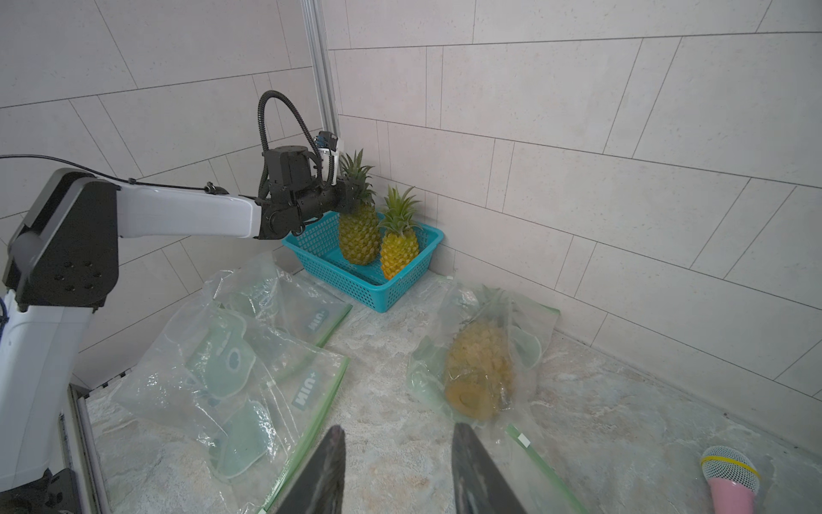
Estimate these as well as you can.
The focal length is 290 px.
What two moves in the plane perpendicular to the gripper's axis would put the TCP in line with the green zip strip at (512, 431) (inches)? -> 7 right and 13 down
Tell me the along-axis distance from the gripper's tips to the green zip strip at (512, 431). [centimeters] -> 24
